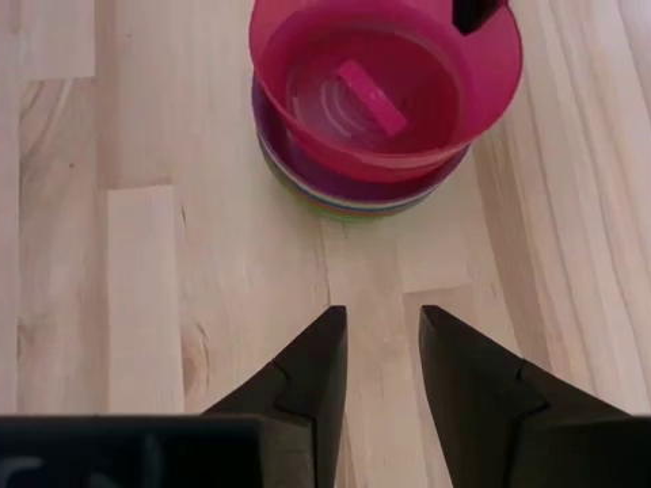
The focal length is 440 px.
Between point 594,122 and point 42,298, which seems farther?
point 594,122

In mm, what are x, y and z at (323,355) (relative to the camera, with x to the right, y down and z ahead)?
(0, 20, 77)

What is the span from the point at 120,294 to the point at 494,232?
0.808 feet

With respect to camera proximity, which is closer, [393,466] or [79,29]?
[393,466]

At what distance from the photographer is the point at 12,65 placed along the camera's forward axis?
29.8 cm

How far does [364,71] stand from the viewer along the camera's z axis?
23.3cm

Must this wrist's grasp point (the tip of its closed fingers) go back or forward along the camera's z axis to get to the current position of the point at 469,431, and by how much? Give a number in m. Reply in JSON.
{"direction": "back", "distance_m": 0.034}

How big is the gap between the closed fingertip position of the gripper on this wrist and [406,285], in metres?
0.182

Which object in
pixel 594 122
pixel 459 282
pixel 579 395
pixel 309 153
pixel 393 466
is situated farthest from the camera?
pixel 594 122

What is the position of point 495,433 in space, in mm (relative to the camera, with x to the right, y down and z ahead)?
(26, 29, 65)

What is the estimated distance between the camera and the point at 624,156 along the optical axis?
1.041 ft

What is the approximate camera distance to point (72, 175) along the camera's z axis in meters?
0.285

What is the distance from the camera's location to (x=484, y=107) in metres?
0.212

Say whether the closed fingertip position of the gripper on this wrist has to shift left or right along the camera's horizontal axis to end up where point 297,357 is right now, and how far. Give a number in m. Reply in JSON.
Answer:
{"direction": "left", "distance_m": 0.021}

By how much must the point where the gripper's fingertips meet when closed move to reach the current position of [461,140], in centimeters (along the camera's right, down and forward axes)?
(5.0, -6.9, 10.0)

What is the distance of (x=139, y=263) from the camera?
0.278m

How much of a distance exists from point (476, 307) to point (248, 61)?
0.230 m

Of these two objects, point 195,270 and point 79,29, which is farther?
point 79,29

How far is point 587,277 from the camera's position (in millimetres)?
297

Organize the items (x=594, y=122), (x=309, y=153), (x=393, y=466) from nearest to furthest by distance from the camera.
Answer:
(x=309, y=153)
(x=393, y=466)
(x=594, y=122)

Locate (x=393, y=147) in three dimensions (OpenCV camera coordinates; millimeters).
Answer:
(35, -50, 224)

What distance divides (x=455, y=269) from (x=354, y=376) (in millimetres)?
97

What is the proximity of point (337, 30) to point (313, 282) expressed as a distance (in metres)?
0.148

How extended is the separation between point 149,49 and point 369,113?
176 millimetres

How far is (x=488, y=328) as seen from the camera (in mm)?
285

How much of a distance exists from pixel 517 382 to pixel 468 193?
0.829 feet

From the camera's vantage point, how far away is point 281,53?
22.3 centimetres
